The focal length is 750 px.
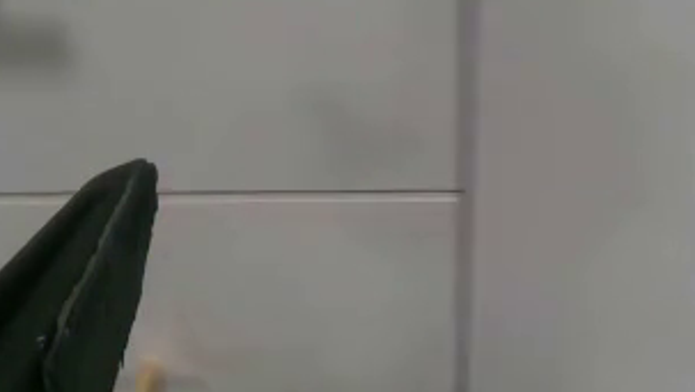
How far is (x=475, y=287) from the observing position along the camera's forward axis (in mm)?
360

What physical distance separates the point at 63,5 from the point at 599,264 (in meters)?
0.252

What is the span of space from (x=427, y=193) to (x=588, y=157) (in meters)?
0.068

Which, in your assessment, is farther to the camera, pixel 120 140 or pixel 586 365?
pixel 586 365

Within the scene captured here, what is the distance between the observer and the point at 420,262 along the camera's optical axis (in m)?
0.347

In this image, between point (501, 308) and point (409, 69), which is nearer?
point (409, 69)

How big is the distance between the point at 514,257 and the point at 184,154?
0.155m

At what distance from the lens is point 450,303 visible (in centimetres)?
36.9

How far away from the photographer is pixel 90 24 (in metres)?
0.268

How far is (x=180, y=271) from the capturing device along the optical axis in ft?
1.167

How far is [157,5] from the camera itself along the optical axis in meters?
0.262

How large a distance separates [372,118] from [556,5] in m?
0.080

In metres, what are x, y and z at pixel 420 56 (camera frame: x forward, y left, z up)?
(0.273, -0.027, 0.051)

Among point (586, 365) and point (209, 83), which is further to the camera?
point (586, 365)

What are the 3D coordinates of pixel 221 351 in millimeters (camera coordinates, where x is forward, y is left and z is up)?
(399, 66, -82)

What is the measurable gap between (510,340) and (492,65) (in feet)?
0.563

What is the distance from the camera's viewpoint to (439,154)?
0.999 ft

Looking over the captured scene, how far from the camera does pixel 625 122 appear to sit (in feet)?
0.953

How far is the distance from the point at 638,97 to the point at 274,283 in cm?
18.3

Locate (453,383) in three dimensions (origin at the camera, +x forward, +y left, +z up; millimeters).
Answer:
(418, -59, -105)

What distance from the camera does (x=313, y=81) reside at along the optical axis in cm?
28.2
